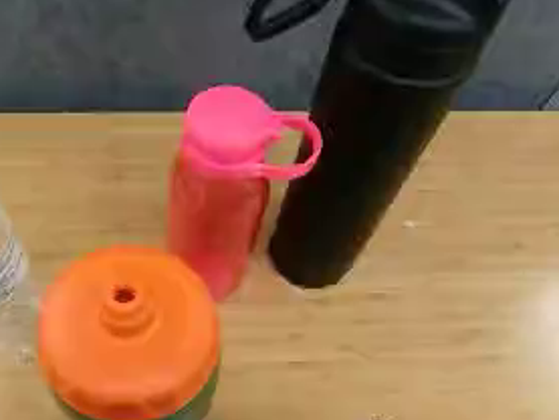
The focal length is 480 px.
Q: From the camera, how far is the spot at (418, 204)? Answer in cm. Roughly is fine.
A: 52 cm
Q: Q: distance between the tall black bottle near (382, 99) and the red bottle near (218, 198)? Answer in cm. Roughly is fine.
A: 10 cm
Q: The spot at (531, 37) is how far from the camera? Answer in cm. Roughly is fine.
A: 59 cm
